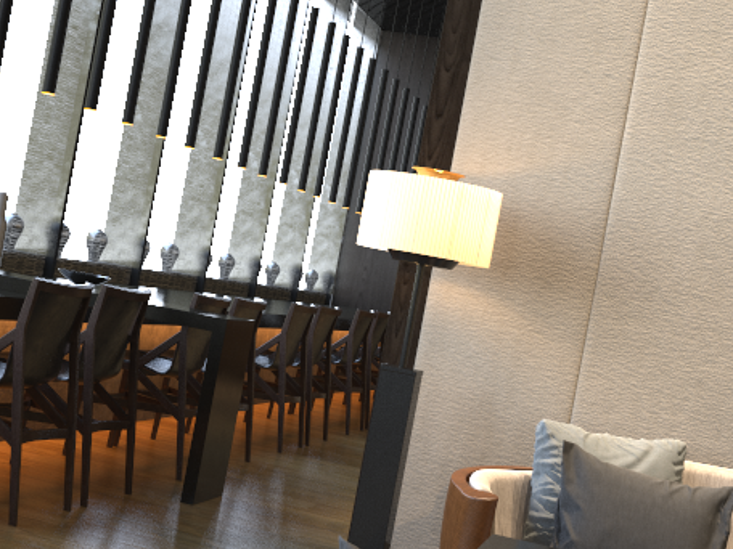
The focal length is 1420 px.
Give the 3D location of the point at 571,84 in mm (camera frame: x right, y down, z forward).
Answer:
(599, -558, 4198)

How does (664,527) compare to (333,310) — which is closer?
(664,527)

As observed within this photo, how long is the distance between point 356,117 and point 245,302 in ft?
32.2

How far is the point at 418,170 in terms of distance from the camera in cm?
396

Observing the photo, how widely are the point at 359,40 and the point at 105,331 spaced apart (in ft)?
38.4

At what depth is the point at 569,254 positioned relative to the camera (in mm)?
4177

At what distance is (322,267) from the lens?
54.5 ft

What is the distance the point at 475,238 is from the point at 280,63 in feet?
19.2

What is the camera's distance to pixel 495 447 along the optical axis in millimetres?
4199

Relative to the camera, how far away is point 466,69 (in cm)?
427

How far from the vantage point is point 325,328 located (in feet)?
28.0

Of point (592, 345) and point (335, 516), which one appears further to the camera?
point (335, 516)

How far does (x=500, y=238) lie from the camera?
422cm

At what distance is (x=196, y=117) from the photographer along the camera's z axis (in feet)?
26.5

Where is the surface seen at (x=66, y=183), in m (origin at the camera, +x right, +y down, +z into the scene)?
(-1.97, -0.60, 9.28)

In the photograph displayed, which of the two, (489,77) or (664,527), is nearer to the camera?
(664,527)

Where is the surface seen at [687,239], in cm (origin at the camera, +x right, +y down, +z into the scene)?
(91, -10, 411)

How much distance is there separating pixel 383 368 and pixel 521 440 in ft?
1.73

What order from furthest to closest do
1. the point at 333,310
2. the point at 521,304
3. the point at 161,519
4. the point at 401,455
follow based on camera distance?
the point at 333,310 > the point at 161,519 > the point at 521,304 > the point at 401,455

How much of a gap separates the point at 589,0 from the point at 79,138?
5.87 m

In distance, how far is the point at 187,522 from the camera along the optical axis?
209 inches

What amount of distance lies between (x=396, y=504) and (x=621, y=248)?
985 mm

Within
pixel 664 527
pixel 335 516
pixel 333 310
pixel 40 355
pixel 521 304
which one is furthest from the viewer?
pixel 333 310
